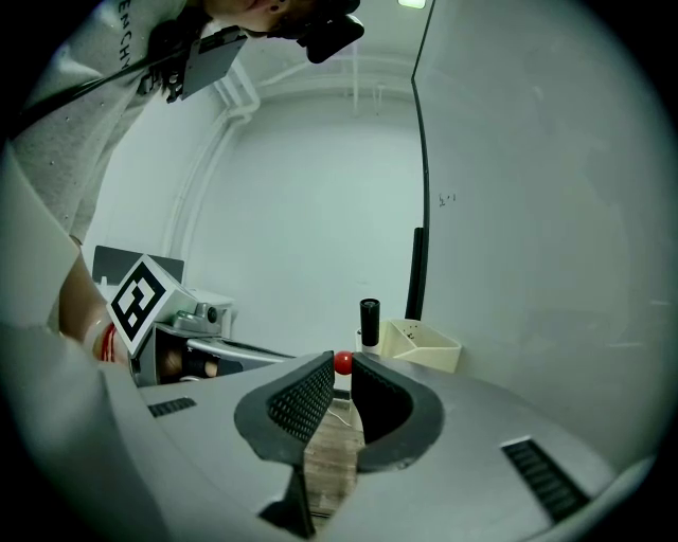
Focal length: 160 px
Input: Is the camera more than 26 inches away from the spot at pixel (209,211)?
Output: yes
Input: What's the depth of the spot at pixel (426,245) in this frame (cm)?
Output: Approximately 26.0 centimetres.
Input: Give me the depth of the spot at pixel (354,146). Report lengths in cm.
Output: Looks like 144.2 centimetres.
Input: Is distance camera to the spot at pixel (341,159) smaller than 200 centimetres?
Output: yes
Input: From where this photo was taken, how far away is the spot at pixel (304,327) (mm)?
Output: 1372 millimetres.
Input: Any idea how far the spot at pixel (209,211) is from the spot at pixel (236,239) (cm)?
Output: roughly 63.3 centimetres
